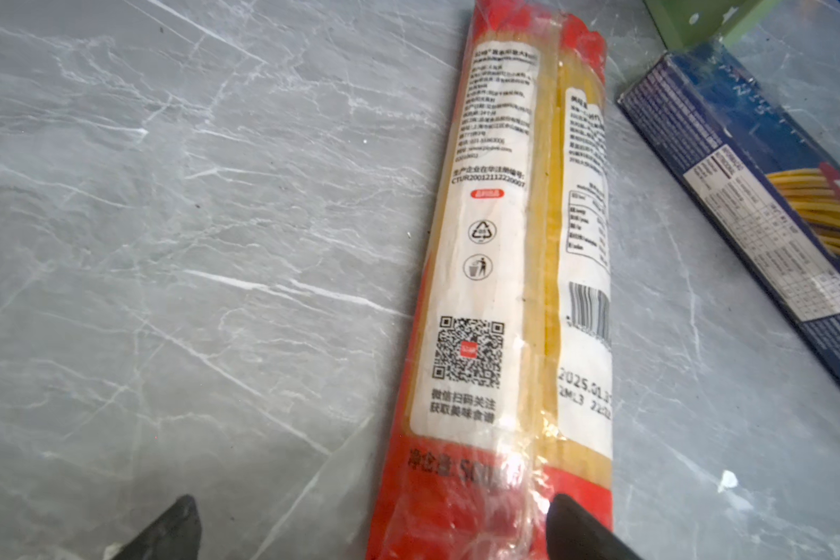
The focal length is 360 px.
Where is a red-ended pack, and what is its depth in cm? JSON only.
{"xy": [502, 410], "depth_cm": 11.9}
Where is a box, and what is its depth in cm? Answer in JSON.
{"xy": [778, 197], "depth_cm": 18.8}
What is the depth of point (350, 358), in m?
0.145
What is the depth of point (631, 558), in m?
0.071
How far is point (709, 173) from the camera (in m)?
0.205
